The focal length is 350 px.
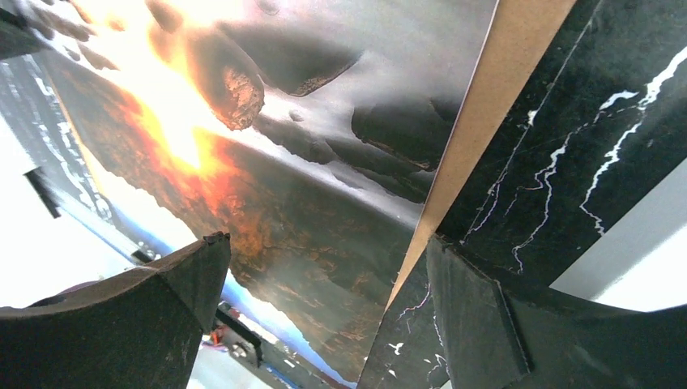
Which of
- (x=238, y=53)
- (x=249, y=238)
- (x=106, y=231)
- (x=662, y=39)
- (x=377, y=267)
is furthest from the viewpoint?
(x=106, y=231)

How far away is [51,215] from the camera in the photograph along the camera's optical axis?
53.0cm

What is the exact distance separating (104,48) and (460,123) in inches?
8.10

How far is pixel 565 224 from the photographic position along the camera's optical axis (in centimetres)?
11.5

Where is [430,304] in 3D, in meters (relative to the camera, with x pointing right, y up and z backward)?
(0.044, -0.053, -0.177)

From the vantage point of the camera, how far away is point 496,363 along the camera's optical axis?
0.274 feet

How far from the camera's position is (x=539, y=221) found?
0.120m

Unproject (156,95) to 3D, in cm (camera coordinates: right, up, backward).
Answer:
(-10.7, 5.9, -19.9)

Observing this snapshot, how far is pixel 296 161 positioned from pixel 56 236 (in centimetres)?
58.7

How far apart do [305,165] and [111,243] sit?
0.427 m

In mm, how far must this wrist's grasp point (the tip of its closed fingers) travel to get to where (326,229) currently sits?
38

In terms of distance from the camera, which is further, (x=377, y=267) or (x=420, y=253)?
(x=377, y=267)

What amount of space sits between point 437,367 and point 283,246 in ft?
0.384

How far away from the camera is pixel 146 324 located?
3.36 inches

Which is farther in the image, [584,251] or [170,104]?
[170,104]

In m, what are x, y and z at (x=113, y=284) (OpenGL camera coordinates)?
(-0.058, -0.022, -0.087)

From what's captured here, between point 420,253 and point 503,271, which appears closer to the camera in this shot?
point 503,271

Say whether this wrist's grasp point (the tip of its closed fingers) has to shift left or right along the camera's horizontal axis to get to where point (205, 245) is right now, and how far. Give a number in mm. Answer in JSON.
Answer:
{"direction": "left", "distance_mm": 41}

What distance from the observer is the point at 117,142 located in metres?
0.266

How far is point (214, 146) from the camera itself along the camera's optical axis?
0.197 meters

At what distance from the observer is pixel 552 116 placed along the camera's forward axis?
0.100 meters

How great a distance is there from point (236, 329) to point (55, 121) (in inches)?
10.37

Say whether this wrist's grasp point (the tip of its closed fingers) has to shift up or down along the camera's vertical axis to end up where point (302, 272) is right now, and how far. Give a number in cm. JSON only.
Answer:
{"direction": "down", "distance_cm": 3.0}

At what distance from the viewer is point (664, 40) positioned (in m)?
0.079

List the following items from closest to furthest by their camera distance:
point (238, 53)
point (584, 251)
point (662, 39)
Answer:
point (662, 39) < point (584, 251) < point (238, 53)

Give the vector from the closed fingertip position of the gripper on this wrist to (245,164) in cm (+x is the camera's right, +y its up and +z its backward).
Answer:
(-4.6, 3.6, -4.2)

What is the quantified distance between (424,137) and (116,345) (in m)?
0.106
